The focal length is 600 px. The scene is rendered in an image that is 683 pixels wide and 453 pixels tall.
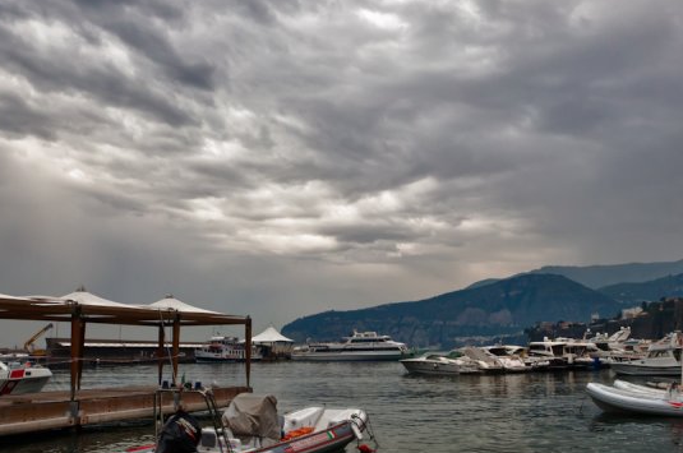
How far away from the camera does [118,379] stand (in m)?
78.3

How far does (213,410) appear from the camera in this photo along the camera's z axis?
19375 mm

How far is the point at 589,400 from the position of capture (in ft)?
147

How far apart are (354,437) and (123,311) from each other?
15.9 m

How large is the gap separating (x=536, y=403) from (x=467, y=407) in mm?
5855

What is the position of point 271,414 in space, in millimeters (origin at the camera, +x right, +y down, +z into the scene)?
(-2470, 6709, 21429)

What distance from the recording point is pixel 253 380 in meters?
75.9

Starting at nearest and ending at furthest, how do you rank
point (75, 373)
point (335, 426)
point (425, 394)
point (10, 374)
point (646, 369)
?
point (335, 426) < point (75, 373) < point (10, 374) < point (425, 394) < point (646, 369)

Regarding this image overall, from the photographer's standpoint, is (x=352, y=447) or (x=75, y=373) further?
(x=75, y=373)

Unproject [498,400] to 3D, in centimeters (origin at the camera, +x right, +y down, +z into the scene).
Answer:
(1259, 1392, 4693)

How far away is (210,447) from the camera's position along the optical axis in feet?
66.0

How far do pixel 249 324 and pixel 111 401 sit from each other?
10.4 metres

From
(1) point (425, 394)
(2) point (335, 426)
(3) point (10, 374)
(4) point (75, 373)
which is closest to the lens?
(2) point (335, 426)

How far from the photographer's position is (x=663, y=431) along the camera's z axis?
29513 millimetres

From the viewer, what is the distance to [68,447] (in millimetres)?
26601

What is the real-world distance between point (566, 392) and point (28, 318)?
1691 inches

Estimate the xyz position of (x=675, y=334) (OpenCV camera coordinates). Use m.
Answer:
(44.38, 14.45, 76.51)

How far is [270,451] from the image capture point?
65.1 feet

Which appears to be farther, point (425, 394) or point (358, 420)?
point (425, 394)

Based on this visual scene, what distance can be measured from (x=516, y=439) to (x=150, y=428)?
1890 centimetres

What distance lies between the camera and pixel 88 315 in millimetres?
33980

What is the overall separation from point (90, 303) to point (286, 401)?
21659 millimetres

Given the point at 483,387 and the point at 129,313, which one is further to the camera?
the point at 483,387
